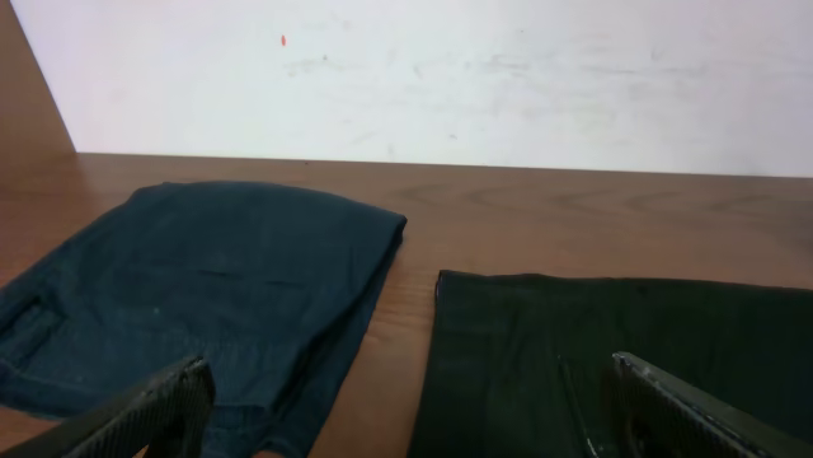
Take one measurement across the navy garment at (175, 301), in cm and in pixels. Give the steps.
True size ≈ 24.6 cm
Edges: (34, 266), (358, 348)
Size in pixels = sqrt((358 - 34)^2 + (348 - 266)^2) = 334 px
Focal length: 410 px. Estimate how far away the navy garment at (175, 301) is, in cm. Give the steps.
Distance = focal length * true size / size in pixels = 410 * 24.6 / 334 = 30.2 cm
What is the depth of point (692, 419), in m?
0.067
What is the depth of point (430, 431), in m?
0.250
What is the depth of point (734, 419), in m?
0.063
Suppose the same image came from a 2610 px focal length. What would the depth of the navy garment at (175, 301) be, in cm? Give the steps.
Distance = focal length * true size / size in pixels = 2610 * 24.6 / 334 = 192.2 cm
